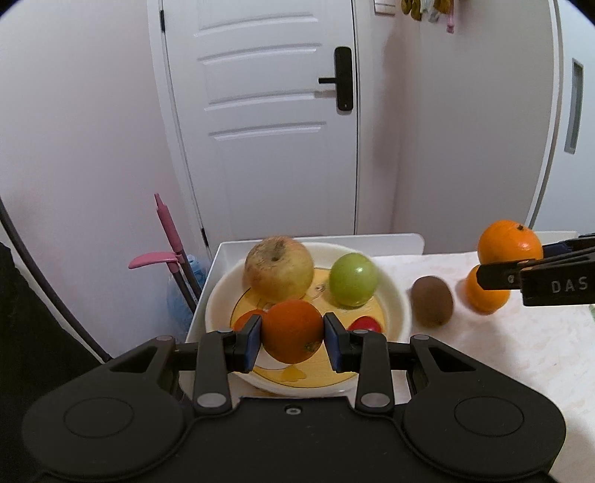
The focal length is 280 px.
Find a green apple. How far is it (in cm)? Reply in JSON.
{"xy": [353, 279], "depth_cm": 27.7}
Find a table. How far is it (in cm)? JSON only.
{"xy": [521, 357], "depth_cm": 21.7}
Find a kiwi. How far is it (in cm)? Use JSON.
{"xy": [432, 301], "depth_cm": 26.5}
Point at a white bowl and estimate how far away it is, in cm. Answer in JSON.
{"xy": [398, 308], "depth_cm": 26.6}
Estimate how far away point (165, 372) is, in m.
0.076
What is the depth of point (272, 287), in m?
0.273
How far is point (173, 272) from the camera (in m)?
0.510
